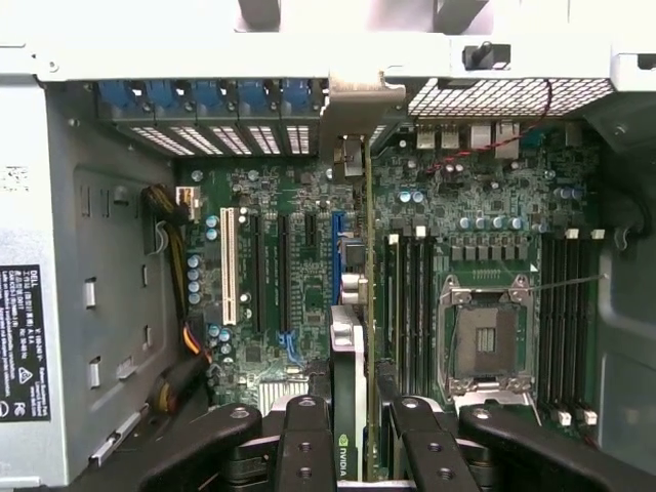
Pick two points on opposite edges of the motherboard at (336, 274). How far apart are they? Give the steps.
Physical span ~ 31.3 cm
Edge pixels: (188, 278), (593, 269)
Apparent span = sqrt((593 - 188)**2 + (278 - 269)**2) = 405 px
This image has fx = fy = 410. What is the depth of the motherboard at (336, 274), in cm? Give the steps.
Distance = focal length * physical span / apparent span = 410 * 31.3 / 405 = 31.7 cm
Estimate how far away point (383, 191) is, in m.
0.307
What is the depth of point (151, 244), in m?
0.256
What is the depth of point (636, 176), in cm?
28.2
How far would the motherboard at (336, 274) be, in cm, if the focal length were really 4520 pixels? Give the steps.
Distance = focal length * physical span / apparent span = 4520 * 31.3 / 405 = 349.3 cm
